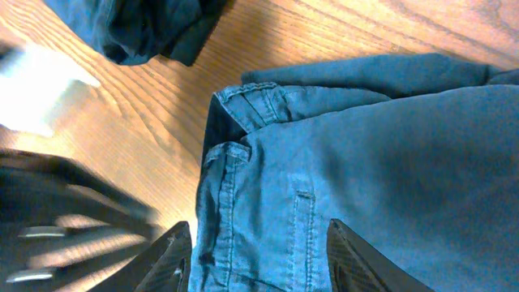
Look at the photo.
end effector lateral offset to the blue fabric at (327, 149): 5.3 cm right
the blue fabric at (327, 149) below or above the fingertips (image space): above
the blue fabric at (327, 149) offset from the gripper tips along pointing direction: 11.2 cm
